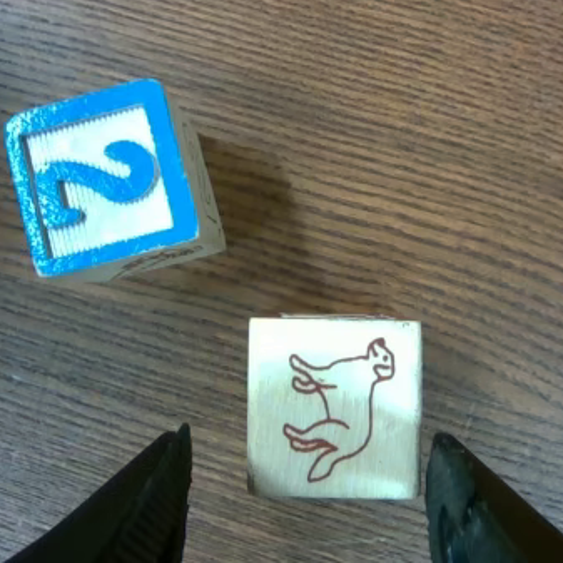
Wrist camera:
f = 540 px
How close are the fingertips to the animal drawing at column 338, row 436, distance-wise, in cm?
0.7 centimetres
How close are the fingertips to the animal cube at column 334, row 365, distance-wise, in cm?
1.8 centimetres
